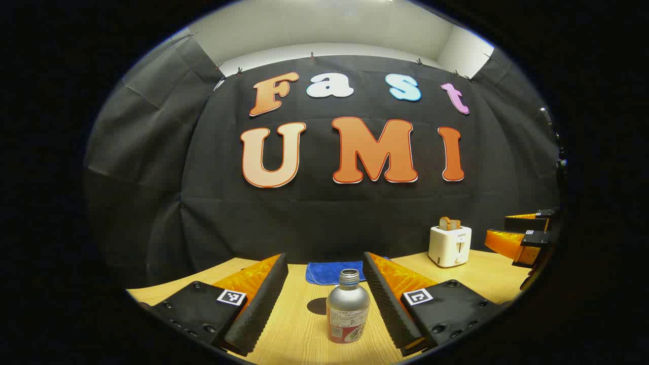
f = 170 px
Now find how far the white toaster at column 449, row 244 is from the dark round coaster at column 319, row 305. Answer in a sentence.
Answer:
It's about 451 mm.
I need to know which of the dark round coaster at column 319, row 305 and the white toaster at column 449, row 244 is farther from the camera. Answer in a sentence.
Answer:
That's the white toaster.
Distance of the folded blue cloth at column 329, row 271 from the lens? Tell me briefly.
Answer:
Depth: 487 mm.
